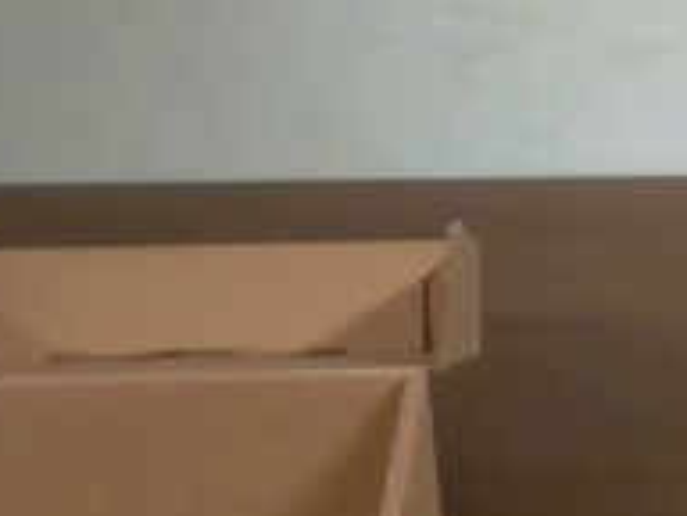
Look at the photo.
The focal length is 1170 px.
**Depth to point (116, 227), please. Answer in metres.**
0.624 metres

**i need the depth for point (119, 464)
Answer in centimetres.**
30.1 centimetres

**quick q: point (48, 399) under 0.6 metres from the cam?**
yes

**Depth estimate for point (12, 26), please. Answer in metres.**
0.655 metres

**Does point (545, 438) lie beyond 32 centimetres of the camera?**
yes

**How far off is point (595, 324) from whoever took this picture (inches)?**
19.0 inches

